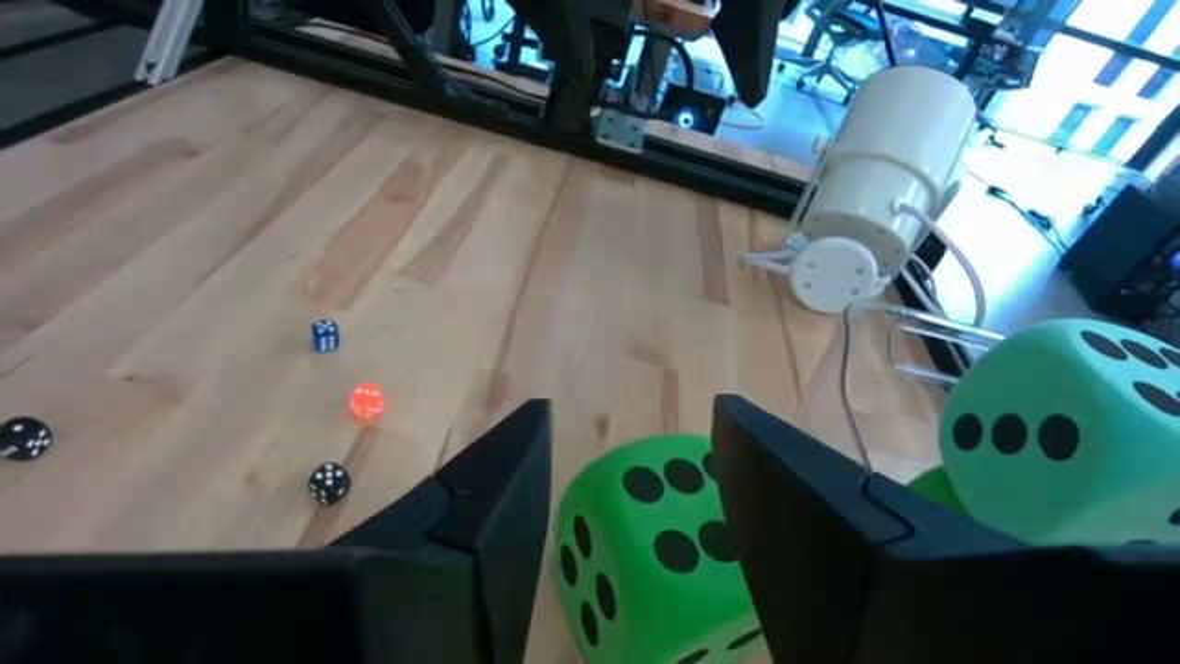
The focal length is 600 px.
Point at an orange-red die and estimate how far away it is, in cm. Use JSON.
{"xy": [365, 399], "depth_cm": 31.9}
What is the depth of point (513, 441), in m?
0.086
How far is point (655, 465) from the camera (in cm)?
24.3
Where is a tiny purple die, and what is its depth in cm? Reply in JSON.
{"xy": [325, 331], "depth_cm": 34.7}
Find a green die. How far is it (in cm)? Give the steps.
Location: (1059, 430)
Edge pixels: (1019, 332), (1109, 501)
Span in pixels = √((1109 - 1019)² + (501 - 332)²) = 191 px
Actual span ≈ 7.0 cm
Distance = focal length × actual span / span in pixels = 600 × 7.0 / 191 = 22.0 cm
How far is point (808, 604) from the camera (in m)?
0.076
